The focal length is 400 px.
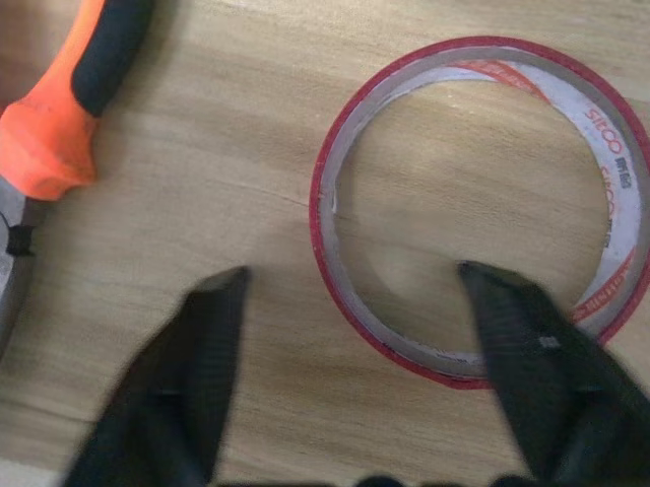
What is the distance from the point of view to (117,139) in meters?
0.114

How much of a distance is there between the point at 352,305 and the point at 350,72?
65mm

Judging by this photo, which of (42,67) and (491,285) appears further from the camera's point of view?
(42,67)

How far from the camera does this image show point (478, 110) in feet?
0.366

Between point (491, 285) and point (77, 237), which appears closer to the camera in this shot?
point (491, 285)

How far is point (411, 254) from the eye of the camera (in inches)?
4.49

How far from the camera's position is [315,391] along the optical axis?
0.114 metres

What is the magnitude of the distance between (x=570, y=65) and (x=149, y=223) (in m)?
0.122

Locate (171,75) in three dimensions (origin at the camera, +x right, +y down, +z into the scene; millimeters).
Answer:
(-42, -48, 113)

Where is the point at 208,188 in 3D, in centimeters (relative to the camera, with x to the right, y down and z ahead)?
(-3.2, -1.6, 11.5)

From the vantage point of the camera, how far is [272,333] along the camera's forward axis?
4.45 inches

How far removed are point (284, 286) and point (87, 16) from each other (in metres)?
0.087

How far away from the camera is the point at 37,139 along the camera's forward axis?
0.099m

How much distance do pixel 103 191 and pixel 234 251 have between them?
0.042 meters

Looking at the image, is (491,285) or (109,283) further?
(109,283)

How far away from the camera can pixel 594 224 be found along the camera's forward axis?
0.112 m

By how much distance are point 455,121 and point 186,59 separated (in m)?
0.078

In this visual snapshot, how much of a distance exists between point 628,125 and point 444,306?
0.222 feet

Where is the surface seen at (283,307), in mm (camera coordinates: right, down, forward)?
(-10, 18, 113)

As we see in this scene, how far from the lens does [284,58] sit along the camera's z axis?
4.38 inches

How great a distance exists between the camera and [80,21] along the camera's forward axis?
3.98 inches
